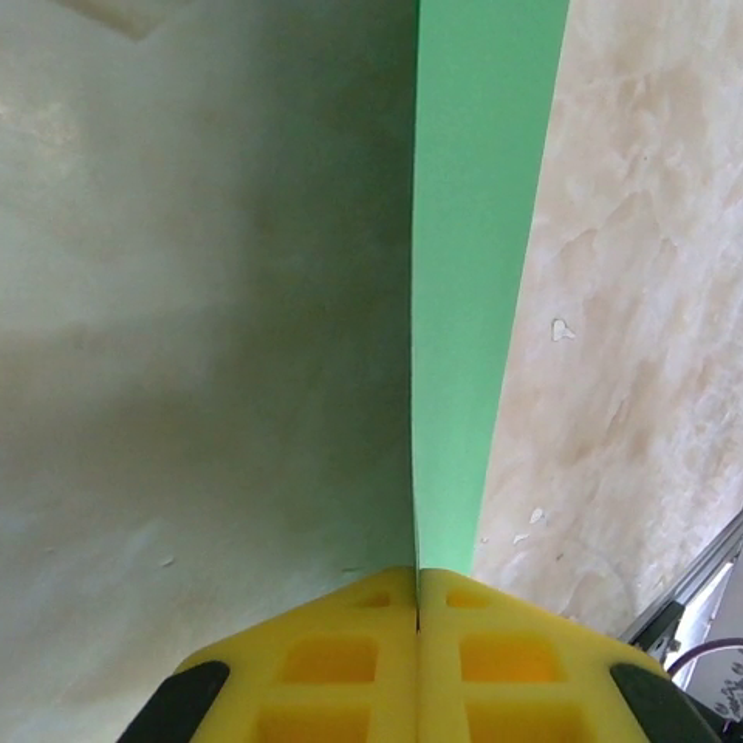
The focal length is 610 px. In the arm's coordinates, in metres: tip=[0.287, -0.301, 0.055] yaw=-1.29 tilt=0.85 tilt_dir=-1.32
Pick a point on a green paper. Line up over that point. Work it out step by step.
Green paper: pixel (488, 53)
Going straight down, the gripper lands at: (263, 490)
Offset right in the picture: about 0.055 m
Offset up in the picture: about 0.075 m
Picture right, in the arm's axes = (cos(yaw), sin(yaw)) = (cos(-1.29), sin(-1.29)) = (0.277, -0.961)
Picture up, in the arm's axes = (-sin(yaw), cos(yaw)) = (0.961, 0.277)
Move = offset right * picture right + offset up * picture up = 0.055 * (0.277, -0.961) + 0.075 * (0.961, 0.277) = (0.087, -0.032) m
Goal = tip + move = (0.287, -0.301) + (0.087, -0.032) = (0.374, -0.333) m
Distance to move = sqrt(0.087^2 + (-0.032)^2) = 0.093 m
Lined up already (within 0.02 m)? 0.093 >= 0.02, so no
